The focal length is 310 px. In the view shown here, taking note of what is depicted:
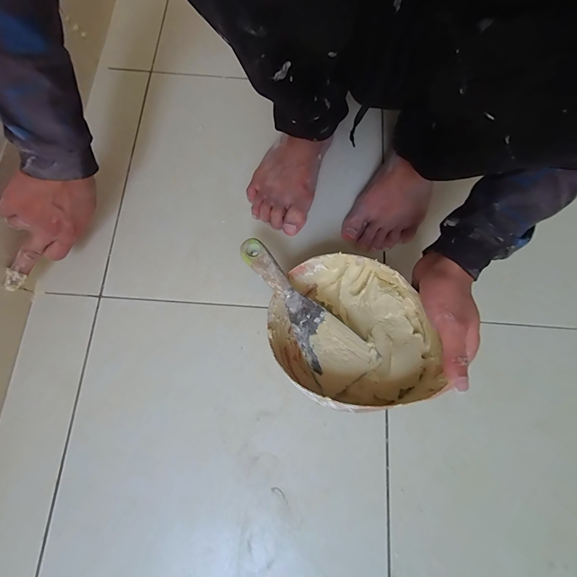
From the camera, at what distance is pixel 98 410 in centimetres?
39.5

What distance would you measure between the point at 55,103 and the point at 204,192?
0.209 metres

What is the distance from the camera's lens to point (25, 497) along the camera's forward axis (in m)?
0.366

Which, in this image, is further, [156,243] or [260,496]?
[156,243]

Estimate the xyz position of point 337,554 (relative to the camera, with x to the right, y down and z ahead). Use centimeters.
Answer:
(5.8, 31.5, 36.7)

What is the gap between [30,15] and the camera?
0.256 meters

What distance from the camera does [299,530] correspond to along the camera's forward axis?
369 mm

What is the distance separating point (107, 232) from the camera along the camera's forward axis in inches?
18.18

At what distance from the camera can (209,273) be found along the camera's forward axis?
448 mm

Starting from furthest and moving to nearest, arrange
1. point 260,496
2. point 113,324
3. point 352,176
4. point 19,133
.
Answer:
1. point 352,176
2. point 113,324
3. point 260,496
4. point 19,133

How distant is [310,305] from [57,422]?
349 mm

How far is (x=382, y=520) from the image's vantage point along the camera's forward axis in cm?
37.5

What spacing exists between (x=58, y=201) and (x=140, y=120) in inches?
9.25

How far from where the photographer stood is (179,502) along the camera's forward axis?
0.373 metres

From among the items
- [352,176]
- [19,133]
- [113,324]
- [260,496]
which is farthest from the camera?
[352,176]

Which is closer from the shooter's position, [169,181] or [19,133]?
[19,133]

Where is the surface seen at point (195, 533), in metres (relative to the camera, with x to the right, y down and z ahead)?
(-0.110, 0.288, 0.365)

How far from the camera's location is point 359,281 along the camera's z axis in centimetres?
37.7

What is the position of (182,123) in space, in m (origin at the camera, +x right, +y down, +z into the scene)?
(-0.177, -0.276, 0.517)

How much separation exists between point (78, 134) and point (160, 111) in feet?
0.755

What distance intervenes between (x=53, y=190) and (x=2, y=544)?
40.8 centimetres

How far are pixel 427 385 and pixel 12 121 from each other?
18.79 inches
